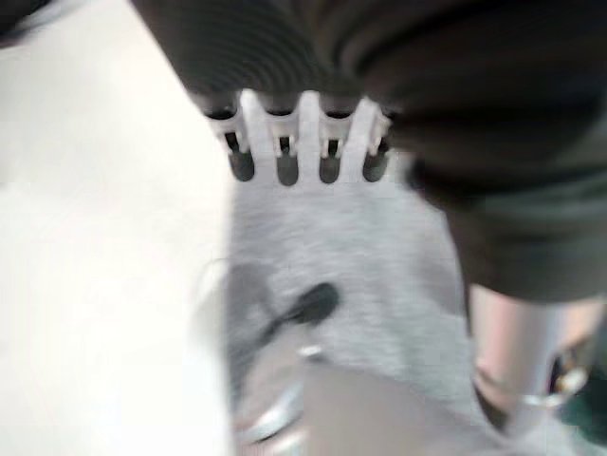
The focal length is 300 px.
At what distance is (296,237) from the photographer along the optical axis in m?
0.65

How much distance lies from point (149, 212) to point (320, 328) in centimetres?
43.9

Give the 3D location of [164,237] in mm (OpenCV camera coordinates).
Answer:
(-310, -13, 632)

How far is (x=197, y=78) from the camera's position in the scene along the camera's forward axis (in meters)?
0.07

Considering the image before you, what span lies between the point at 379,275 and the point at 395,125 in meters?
0.61

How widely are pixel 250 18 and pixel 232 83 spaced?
0.072ft

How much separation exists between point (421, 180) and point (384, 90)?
2.1cm

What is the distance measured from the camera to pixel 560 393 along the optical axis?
0.317 feet

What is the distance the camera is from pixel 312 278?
63.6cm

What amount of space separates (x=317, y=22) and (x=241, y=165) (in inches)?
3.90

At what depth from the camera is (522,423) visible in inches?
4.47

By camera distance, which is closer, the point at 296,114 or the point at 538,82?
the point at 538,82

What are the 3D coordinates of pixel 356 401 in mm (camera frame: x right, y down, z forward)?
(27, 93, 177)

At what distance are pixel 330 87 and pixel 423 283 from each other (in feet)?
2.08

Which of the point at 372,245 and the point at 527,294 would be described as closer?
the point at 527,294

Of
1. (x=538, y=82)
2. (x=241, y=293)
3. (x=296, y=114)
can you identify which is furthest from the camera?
(x=241, y=293)

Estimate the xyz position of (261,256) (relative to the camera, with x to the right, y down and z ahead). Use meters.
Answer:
(-0.107, 0.027, 0.637)

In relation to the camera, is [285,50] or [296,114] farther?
[296,114]

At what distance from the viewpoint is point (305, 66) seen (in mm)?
71

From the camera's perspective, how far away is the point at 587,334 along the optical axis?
6.8 cm

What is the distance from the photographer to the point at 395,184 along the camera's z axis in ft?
2.25

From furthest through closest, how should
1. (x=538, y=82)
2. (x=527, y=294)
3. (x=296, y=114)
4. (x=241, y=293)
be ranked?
(x=241, y=293)
(x=296, y=114)
(x=527, y=294)
(x=538, y=82)

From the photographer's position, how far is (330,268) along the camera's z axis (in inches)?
25.32
